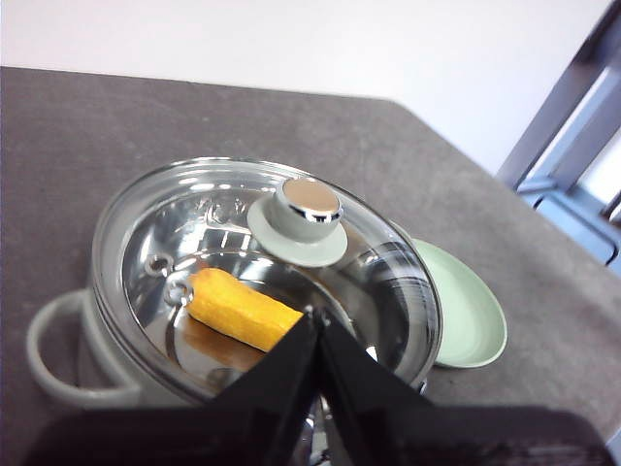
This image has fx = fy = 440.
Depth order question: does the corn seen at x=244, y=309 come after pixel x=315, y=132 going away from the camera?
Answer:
no
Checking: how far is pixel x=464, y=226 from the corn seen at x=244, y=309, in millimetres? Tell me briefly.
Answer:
Straight-line distance, pixel x=464, y=226 to the corn seen at x=244, y=309: 516 mm.
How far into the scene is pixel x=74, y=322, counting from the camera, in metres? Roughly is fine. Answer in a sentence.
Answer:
The camera is separated from pixel x=74, y=322 by 0.38 m.
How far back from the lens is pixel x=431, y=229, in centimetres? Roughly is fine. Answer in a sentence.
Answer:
Pixel x=431, y=229 sits 69 cm from the camera.
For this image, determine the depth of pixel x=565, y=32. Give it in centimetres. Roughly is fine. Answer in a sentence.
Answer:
Seen from the camera, pixel x=565, y=32 lies at a depth of 129 cm.
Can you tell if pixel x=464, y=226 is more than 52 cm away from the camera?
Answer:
yes
